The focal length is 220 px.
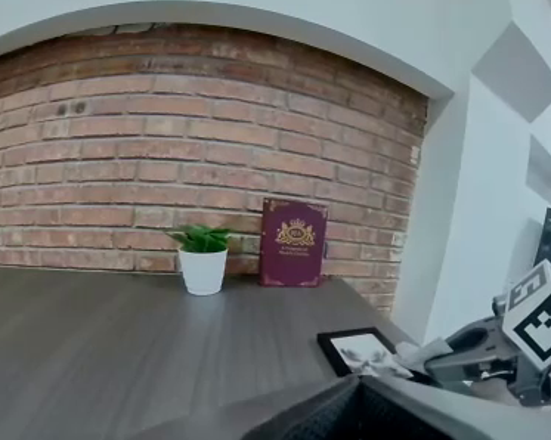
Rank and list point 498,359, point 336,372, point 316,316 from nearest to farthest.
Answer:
point 498,359 < point 336,372 < point 316,316

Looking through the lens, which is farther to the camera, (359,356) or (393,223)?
(393,223)

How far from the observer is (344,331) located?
1.086ft

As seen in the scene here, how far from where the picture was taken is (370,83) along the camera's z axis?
641 millimetres

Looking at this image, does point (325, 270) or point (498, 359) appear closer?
point (498, 359)

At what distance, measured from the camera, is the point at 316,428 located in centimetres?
5.7

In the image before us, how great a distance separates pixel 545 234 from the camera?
0.641 metres

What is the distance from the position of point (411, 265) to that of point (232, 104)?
74.7 cm

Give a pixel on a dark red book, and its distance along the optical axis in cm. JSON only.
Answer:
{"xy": [296, 244], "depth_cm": 57.0}

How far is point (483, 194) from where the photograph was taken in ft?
1.637

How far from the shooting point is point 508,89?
44.6cm

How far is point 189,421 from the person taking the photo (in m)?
0.174

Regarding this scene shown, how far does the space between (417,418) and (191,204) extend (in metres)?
0.655

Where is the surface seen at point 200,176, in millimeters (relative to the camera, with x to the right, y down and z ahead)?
(-203, -118, 628)

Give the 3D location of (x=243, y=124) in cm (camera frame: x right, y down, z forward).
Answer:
(-9.6, -25.9, 62.8)

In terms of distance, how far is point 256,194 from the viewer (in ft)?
2.112

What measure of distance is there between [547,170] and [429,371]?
1.483 meters

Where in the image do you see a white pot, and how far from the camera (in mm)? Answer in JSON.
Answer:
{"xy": [201, 262], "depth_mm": 481}

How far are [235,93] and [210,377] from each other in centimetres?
65.4
